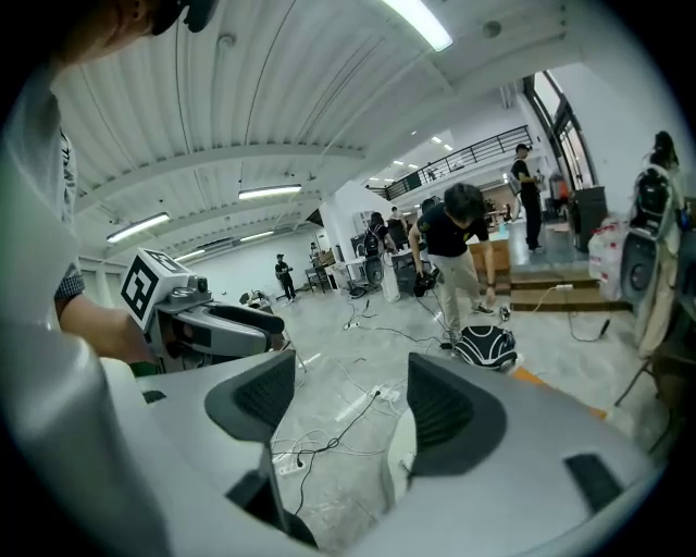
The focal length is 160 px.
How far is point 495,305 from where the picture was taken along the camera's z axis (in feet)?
5.033

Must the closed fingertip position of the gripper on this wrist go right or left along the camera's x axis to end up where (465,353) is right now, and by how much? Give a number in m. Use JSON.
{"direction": "right", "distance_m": 0.816}

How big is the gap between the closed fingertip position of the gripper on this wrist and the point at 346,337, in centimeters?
212.4

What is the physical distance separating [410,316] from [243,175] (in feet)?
11.092

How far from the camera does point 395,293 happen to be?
8.915 feet

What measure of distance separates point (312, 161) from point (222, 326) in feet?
10.684

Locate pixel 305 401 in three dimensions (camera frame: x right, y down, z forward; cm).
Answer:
(-38.8, 109.5, 118.0)

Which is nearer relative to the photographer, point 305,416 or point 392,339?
point 305,416

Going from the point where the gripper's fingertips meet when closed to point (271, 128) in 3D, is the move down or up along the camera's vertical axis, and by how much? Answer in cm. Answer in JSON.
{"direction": "up", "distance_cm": 181.7}

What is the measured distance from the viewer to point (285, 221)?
4406 mm

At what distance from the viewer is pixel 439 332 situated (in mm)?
1560

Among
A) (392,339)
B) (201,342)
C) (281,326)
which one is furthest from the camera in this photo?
(392,339)

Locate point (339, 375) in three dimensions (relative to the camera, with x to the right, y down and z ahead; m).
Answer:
(-0.100, 0.964, 1.417)

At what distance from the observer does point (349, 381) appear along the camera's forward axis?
1.316 meters

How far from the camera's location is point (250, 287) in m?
4.311

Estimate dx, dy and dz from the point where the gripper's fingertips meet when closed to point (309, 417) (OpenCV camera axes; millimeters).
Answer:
(-309, 1048, 909)

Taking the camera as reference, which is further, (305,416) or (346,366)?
(346,366)

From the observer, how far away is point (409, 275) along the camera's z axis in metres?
3.000

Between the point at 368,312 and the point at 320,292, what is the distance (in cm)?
284.7

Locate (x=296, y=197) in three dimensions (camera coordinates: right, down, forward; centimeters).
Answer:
(-132.8, -188.5, 373.7)

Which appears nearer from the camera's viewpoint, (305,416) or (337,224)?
(305,416)

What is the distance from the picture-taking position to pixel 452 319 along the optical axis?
1.329 m

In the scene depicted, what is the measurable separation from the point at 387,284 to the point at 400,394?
1.814 metres

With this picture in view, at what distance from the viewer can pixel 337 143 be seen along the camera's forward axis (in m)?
2.276

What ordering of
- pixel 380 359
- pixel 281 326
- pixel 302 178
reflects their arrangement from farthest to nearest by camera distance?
pixel 302 178 → pixel 380 359 → pixel 281 326

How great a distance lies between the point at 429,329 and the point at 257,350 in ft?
6.271

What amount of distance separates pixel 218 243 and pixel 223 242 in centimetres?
16.7
